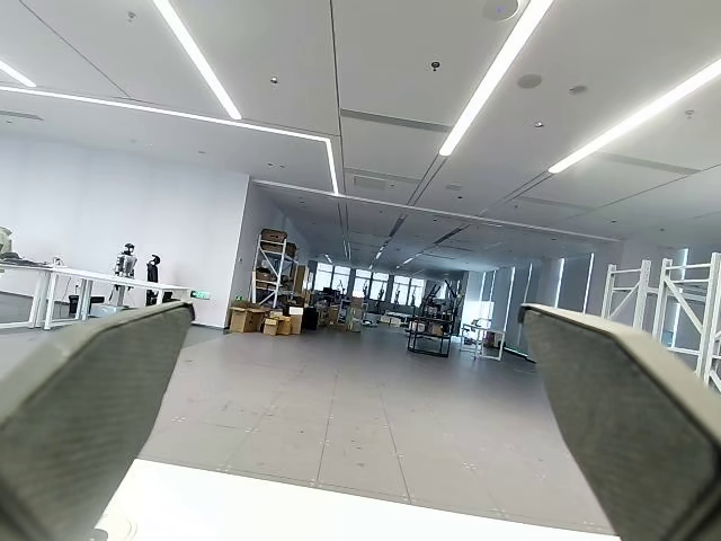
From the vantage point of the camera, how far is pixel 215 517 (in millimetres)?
367

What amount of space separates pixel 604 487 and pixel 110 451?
9.1 centimetres

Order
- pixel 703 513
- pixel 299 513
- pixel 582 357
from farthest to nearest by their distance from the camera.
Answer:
pixel 299 513 → pixel 582 357 → pixel 703 513

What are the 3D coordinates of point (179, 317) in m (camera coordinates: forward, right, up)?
(0.086, -0.045, -0.007)

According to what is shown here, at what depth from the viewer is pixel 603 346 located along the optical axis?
62mm

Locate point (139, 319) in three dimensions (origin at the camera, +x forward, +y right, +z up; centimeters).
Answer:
(7.0, -4.5, -0.6)

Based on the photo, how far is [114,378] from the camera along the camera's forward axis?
0.206 ft

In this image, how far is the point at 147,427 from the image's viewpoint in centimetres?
7.5

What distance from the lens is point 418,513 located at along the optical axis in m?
0.418

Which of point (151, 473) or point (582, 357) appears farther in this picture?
point (151, 473)

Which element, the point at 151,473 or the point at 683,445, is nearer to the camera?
the point at 683,445

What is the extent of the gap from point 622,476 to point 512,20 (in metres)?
2.577

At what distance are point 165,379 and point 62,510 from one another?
33mm

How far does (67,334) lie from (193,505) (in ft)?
1.390

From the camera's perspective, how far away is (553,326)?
0.078 meters

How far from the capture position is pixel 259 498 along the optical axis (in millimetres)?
408

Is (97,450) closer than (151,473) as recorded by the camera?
Yes

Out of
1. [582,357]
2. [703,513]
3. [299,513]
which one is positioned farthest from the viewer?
[299,513]

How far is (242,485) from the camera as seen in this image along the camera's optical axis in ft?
1.406

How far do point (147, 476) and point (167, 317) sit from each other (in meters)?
0.458

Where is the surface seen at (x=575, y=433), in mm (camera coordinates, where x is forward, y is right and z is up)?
(72, 45, -30)

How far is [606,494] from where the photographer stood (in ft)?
0.205

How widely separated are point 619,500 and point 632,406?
18 mm
